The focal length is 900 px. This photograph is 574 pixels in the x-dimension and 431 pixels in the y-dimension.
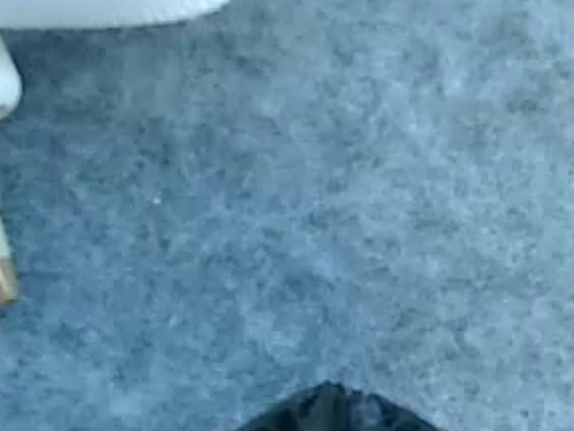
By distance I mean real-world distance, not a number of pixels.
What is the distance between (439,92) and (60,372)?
70 mm

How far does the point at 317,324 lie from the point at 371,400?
0.019 metres

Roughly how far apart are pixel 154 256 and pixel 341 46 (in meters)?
0.043

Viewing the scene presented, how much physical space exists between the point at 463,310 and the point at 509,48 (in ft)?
0.139

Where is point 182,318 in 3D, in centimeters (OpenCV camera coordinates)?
(-1.5, 1.5, 13.5)

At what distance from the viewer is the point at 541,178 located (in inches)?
5.42

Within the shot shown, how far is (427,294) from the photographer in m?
0.136

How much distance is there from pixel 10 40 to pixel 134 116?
0.021 meters

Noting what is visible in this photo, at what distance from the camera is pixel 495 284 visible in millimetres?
136

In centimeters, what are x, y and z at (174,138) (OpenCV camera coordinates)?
(-1.7, -1.2, 13.9)

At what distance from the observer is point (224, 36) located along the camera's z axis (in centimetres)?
14.1

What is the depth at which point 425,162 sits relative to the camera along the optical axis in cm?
13.8

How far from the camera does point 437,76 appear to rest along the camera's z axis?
0.460 feet

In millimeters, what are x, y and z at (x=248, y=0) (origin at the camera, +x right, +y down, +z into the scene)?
(-6, -33, 142)

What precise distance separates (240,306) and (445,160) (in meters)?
0.039

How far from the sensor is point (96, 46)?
0.141 meters

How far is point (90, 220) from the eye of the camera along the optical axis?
5.41 inches

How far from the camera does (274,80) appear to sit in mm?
140
